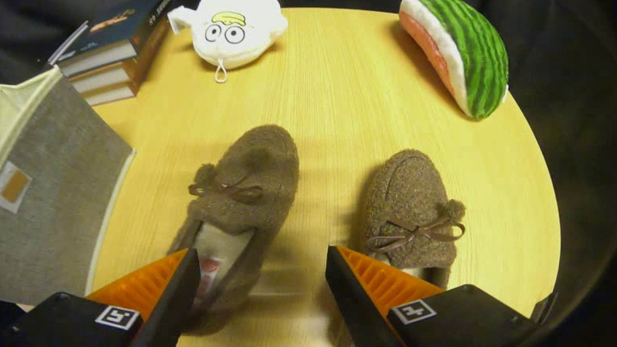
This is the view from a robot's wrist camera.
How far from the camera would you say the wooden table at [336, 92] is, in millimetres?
349 millimetres.
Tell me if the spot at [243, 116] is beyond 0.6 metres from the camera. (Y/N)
N.
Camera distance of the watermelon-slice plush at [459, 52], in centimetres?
27.2 centimetres.
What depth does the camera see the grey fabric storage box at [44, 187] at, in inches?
5.6 inches.
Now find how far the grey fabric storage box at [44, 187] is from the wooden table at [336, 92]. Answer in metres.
0.378 metres.
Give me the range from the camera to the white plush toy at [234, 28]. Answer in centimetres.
30.9 centimetres.
